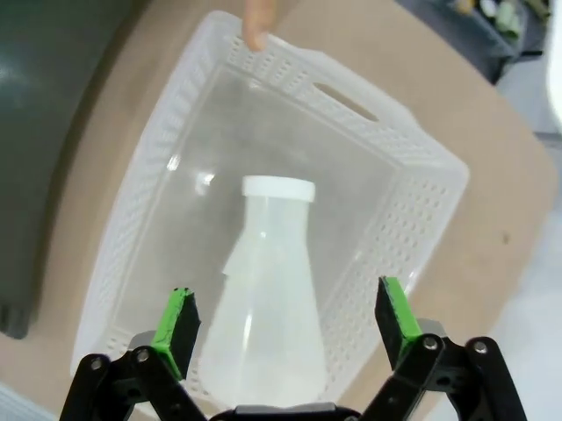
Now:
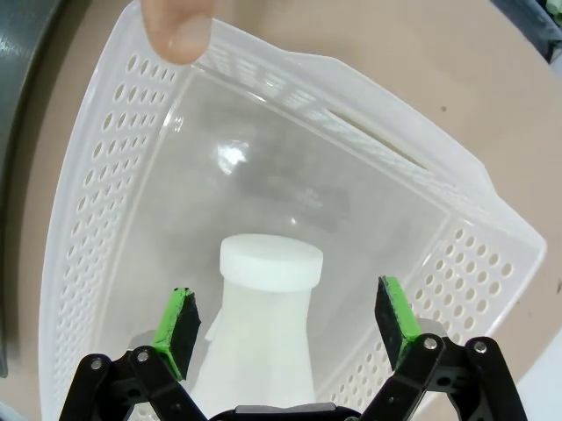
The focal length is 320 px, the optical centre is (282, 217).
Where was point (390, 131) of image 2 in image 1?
[353, 92]
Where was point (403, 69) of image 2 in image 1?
[360, 69]
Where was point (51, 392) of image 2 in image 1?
[89, 316]
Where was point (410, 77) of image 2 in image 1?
[365, 74]
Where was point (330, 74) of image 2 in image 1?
[320, 61]
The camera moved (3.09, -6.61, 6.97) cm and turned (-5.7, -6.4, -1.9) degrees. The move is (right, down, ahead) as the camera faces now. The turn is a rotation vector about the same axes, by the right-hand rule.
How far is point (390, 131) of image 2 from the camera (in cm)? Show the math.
In image 1: (353, 92)
Lens distortion: too large to triangulate
Depth ≈ 10.5 cm
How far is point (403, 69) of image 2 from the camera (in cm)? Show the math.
In image 1: (360, 69)
Lens distortion: too large to triangulate
Depth ≈ 16.2 cm
